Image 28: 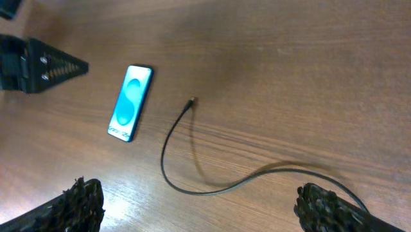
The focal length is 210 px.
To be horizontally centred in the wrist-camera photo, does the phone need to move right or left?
right
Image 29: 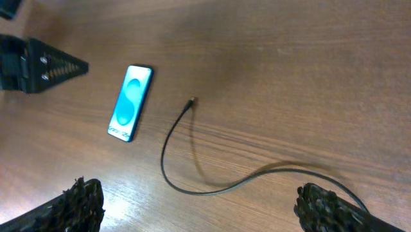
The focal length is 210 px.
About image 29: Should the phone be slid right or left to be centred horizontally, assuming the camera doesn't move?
right
